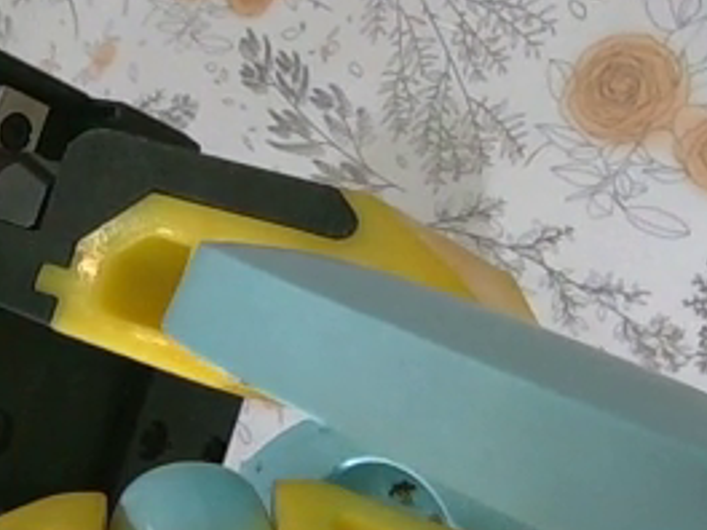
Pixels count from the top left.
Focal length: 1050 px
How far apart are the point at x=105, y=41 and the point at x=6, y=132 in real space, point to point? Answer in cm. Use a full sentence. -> A straight line from the point at x=105, y=41 to the point at x=6, y=132 would be 37.6cm long.
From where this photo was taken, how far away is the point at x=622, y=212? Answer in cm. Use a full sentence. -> The point at x=622, y=212 appears at a camera distance of 36.6cm.
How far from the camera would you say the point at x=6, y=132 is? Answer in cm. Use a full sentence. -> The scene depth at the point at x=6, y=132 is 14.8cm.
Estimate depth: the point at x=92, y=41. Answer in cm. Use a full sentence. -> Measured from the camera, the point at x=92, y=41 is 51.0cm away.
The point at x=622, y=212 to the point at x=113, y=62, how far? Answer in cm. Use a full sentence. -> The distance separating the point at x=622, y=212 and the point at x=113, y=62 is roughly 25.8cm.
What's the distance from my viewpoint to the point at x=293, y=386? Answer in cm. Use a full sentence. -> Relative to the camera, the point at x=293, y=386 sits at a depth of 7.2cm.
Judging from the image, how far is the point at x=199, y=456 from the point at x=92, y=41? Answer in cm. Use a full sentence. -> Between the point at x=199, y=456 and the point at x=92, y=41, the distance is 37.6cm.
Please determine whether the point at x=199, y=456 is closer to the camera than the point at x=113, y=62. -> Yes
